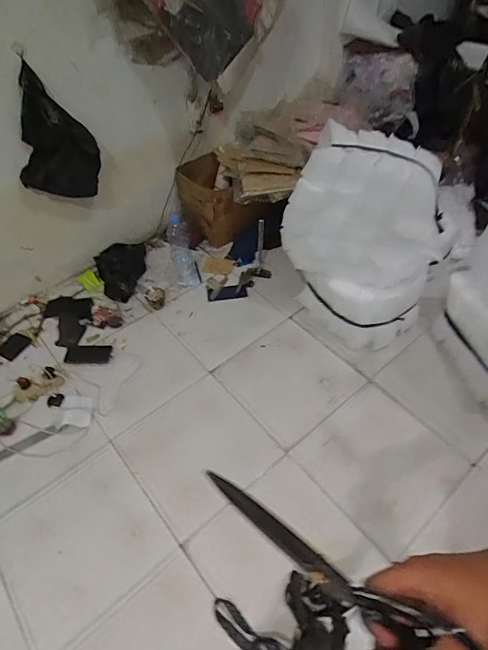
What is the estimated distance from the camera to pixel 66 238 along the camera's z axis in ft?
5.353

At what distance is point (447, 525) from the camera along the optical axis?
1139 mm

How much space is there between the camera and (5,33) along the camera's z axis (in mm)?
1133

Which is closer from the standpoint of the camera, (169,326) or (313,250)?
(313,250)

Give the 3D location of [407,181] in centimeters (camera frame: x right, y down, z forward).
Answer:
(45.6, -40.0, 114.5)

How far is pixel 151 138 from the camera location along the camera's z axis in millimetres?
1576

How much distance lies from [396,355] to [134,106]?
1.287 metres

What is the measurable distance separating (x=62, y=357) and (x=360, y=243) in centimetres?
111.2

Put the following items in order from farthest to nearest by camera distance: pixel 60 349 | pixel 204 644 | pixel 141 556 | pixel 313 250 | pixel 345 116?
1. pixel 345 116
2. pixel 60 349
3. pixel 313 250
4. pixel 141 556
5. pixel 204 644

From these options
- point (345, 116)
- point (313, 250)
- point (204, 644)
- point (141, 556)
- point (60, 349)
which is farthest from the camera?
point (345, 116)

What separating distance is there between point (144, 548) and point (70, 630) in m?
0.232

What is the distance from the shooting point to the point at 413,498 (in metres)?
1.193

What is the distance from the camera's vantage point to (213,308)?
5.508 feet

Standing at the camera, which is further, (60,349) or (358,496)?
(60,349)

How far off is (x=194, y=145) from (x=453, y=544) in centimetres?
168.7

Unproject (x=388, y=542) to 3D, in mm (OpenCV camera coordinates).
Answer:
(390, 585, 1110)

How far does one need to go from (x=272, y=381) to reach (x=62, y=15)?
1.255m

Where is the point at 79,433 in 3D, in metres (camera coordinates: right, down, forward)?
(-0.517, 0.342, 1.300)

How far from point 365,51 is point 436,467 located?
5.575 feet

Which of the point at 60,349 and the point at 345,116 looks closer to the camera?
the point at 60,349

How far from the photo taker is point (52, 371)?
1378mm

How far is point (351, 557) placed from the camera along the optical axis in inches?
42.39

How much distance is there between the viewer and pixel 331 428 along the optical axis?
132.9cm
